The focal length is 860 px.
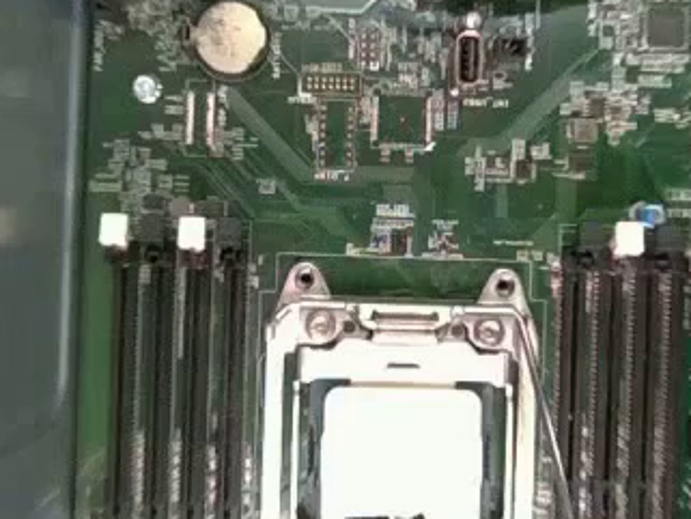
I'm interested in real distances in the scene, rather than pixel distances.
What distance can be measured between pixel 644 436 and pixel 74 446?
16.0 centimetres

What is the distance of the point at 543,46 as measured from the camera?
23.9 cm

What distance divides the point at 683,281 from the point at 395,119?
0.296 ft

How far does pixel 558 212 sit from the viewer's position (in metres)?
0.24

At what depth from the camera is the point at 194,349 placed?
23.9 cm

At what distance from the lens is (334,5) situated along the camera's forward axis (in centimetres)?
23.8

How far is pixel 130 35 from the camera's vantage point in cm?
23.8

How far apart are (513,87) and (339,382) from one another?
9.6 centimetres

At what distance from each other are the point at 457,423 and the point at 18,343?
0.12 metres

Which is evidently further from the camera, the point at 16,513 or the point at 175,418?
the point at 175,418

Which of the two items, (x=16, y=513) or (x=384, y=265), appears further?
(x=384, y=265)

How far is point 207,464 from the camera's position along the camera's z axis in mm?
241

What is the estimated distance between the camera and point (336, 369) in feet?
0.77

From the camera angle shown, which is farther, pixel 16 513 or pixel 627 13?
pixel 627 13

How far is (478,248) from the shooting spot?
24.0 cm

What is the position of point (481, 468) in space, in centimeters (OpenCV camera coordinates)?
(3.7, 5.6, 23.6)

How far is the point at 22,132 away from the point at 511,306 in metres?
0.14

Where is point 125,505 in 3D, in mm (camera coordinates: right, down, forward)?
(-61, 68, 240)

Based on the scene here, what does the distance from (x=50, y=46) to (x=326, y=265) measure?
9.3 cm

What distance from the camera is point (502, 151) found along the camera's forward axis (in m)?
0.24

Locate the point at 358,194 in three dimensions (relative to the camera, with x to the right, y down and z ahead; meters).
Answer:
(0.004, -0.018, 0.240)
